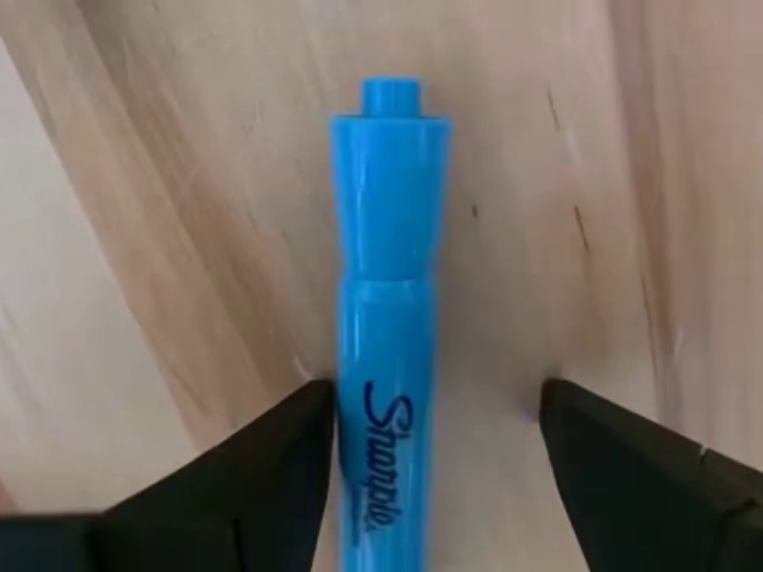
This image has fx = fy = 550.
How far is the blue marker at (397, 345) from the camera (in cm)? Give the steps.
True size ≈ 1.6 cm
Endpoints: (338, 345), (436, 345)
Apparent size = 436 - 338 = 98 px
Depth = focal length × true size / apparent size = 550 × 1.6 / 98 = 9.0 cm
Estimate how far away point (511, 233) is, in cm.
9.6
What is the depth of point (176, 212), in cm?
9.5
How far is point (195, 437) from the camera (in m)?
0.111
